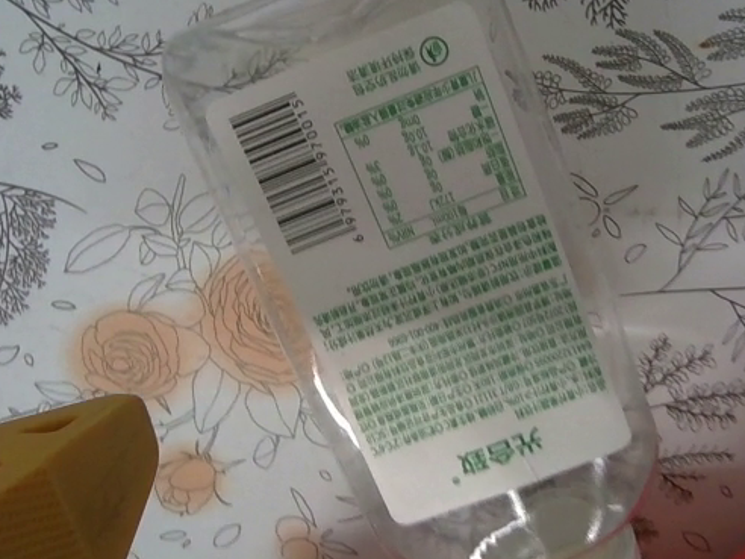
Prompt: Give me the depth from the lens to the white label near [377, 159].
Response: 4.3 in.

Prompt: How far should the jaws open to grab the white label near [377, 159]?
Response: 2.0 in.

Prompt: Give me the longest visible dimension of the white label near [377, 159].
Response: 3.6 in.

